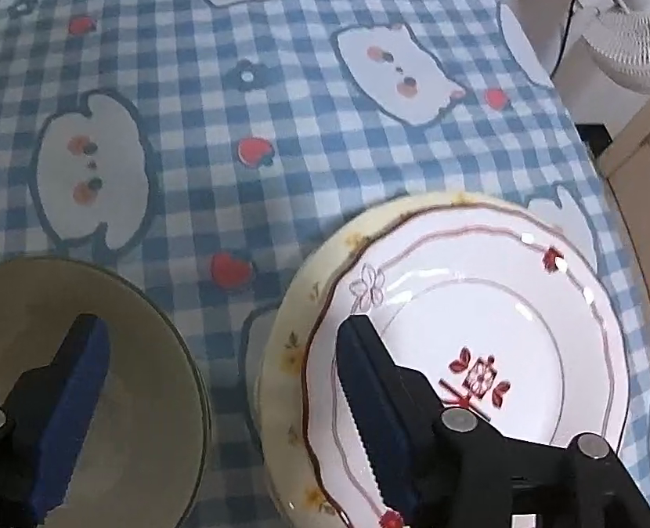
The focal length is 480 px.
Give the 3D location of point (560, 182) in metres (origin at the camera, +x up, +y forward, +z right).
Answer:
(0.053, 0.322, 0.176)

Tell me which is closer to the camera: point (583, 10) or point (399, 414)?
point (399, 414)

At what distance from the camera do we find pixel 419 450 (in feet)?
0.259

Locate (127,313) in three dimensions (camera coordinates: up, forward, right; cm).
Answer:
(-1.9, 16.0, -6.9)

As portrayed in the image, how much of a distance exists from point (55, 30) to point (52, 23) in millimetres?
12

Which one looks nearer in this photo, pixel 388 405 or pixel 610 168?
pixel 388 405

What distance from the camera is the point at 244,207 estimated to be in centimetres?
27.4

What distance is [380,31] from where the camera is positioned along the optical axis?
1.134 ft

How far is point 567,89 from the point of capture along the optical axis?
3.397 ft

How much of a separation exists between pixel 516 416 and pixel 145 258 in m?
0.219

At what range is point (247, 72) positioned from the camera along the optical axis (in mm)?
310

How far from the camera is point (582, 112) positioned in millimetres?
1152

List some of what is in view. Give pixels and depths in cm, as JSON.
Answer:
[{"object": "white red-trimmed plate", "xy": [499, 308], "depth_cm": 24.8}, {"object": "plain grey-green ceramic bowl", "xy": [139, 448], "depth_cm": 15.2}, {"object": "blue checked tablecloth", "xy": [185, 103], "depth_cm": 29.3}, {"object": "cream floral plate", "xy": [286, 353], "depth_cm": 20.9}]

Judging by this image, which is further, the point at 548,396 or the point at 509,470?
the point at 548,396

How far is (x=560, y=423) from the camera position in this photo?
22.7cm

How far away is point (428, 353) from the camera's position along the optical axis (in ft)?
0.773

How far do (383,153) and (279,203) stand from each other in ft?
0.253

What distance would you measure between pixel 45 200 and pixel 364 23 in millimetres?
270
